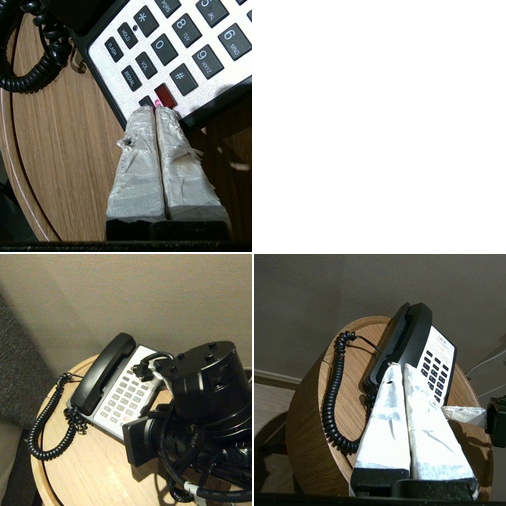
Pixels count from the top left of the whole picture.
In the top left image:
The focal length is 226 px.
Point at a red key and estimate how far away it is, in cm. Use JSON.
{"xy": [165, 96], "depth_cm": 12.7}
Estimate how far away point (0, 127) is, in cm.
23.6
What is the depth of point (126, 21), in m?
0.133
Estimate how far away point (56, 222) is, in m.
0.217
